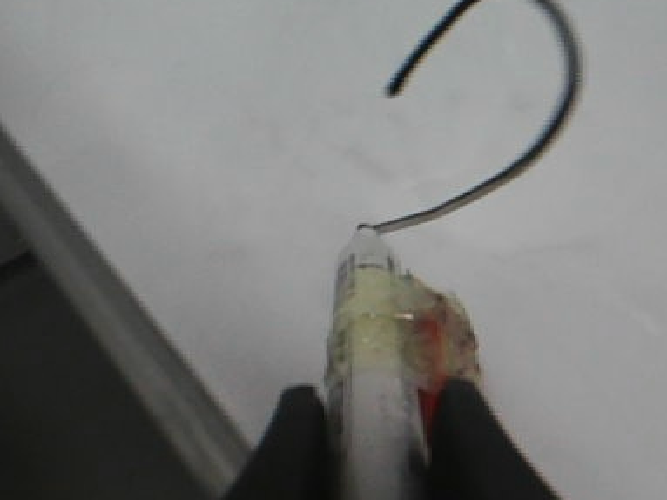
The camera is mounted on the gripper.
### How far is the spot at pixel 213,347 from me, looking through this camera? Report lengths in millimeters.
245 millimeters

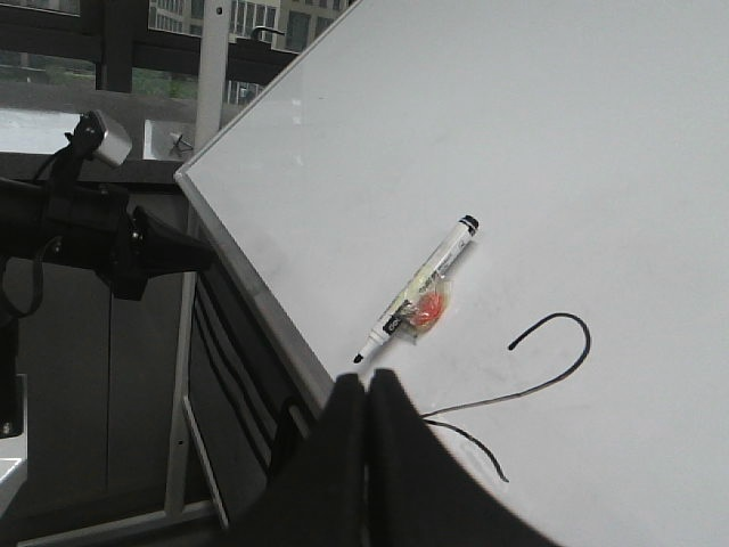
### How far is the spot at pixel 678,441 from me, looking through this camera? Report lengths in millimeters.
278 millimeters

